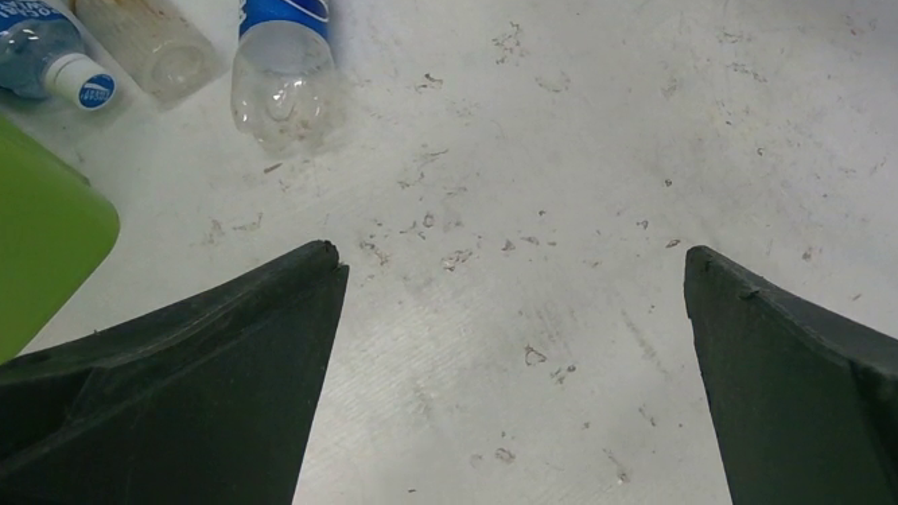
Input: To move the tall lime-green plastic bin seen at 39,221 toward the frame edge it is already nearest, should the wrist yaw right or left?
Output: Right.
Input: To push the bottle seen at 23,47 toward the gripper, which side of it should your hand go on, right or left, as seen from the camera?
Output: Left.
